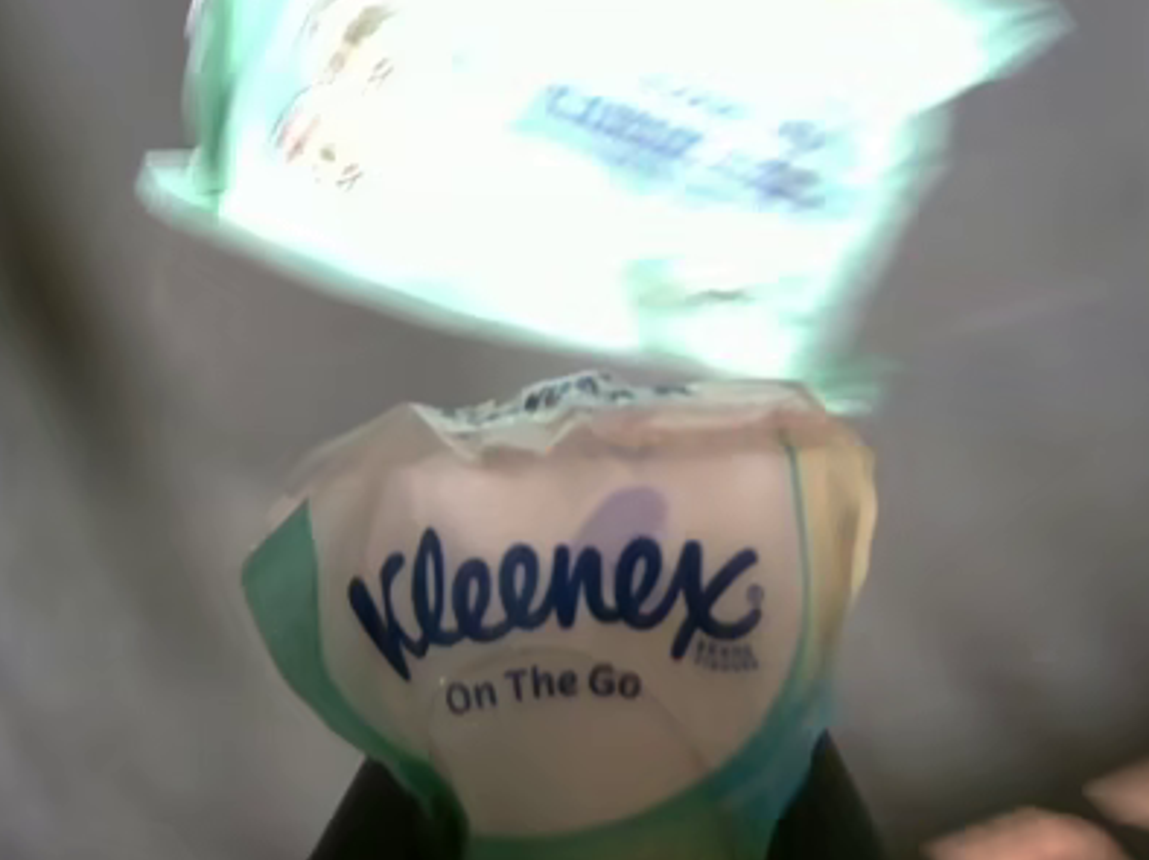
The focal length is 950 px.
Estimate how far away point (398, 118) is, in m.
0.148
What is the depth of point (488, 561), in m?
0.071
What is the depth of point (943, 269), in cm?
18.8
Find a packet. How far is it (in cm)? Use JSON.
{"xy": [567, 100], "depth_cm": 14.8}
